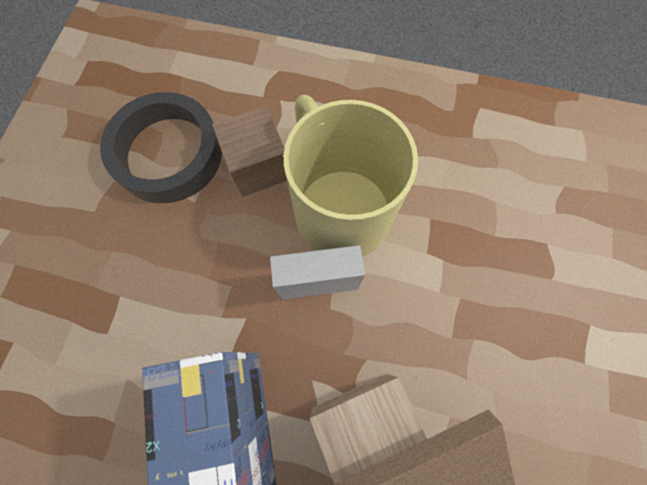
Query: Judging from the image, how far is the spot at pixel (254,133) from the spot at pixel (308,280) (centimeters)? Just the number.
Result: 13
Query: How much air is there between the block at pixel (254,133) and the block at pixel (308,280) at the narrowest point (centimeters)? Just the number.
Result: 8
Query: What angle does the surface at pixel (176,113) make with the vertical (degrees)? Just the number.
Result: 0
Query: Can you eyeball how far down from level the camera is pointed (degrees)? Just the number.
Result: 73
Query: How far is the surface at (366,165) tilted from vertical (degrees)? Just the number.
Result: 0
